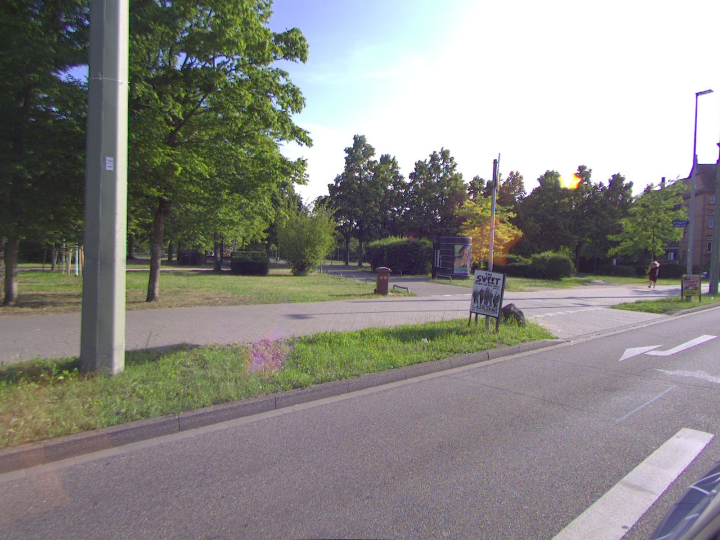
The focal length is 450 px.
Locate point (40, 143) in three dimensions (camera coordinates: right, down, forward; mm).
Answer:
(-5771, -2193, 7866)

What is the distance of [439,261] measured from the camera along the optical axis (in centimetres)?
2855

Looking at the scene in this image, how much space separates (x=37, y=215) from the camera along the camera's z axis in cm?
898

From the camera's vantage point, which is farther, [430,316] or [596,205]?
[596,205]

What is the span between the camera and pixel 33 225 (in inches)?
350

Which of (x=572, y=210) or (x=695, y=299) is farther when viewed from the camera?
(x=572, y=210)

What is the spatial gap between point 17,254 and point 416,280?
63.3ft

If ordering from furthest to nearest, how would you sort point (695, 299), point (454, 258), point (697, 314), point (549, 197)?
point (549, 197), point (454, 258), point (695, 299), point (697, 314)

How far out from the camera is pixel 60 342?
6137mm

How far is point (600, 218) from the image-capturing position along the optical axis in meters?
55.7

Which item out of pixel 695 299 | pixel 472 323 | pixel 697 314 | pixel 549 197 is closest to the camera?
pixel 472 323

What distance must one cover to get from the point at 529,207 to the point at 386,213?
1791 cm

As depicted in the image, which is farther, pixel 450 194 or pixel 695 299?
pixel 450 194

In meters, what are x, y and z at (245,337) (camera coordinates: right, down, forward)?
(-1.83, 1.03, 7.09)

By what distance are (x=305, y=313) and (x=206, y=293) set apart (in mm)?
5097

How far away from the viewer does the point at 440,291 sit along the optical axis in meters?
18.0

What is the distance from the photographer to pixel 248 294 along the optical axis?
1327cm

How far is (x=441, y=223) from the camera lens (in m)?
50.5

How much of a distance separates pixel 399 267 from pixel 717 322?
20947mm

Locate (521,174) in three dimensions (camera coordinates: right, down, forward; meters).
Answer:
(19.40, -11.08, 54.32)

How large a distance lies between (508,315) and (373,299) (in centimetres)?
419

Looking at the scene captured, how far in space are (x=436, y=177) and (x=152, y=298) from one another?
4389cm

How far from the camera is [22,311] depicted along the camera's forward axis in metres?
8.43
